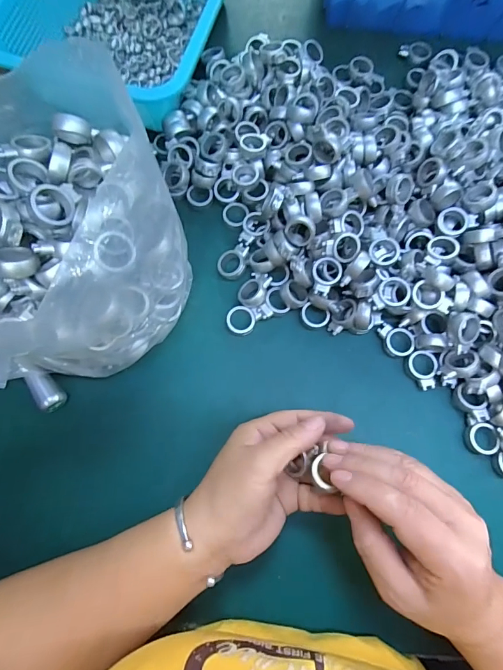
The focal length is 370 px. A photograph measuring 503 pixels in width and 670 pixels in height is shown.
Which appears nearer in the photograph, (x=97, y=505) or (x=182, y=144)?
(x=97, y=505)

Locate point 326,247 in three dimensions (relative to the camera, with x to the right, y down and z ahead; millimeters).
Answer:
(65, -76, 322)

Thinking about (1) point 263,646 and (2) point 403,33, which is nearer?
(1) point 263,646

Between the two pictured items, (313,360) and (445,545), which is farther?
(313,360)

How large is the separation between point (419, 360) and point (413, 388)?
2.7cm

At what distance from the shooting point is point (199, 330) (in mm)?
337

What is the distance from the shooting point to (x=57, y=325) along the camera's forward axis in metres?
0.230

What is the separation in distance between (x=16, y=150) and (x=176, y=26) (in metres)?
0.282

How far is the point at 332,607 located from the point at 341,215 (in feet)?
1.036

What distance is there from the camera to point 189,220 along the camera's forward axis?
37.6cm

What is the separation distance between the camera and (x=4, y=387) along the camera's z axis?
30.5 cm

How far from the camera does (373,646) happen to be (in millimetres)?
262

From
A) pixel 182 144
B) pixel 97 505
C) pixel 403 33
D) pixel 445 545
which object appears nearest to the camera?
pixel 445 545

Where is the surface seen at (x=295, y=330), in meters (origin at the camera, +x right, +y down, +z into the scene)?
(0.041, -0.004, 0.339)

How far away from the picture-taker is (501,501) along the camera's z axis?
312 millimetres

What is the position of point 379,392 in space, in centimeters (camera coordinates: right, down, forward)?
(11.2, 5.0, 32.6)

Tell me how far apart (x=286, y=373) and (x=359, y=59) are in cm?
34.7

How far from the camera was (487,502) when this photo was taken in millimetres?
313

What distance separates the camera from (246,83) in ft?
1.231

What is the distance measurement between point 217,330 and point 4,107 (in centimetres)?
21.3

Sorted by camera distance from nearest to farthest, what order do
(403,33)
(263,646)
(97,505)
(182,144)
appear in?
(263,646) < (97,505) < (182,144) < (403,33)

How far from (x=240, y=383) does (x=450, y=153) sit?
0.901ft

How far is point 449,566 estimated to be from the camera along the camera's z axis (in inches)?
7.61
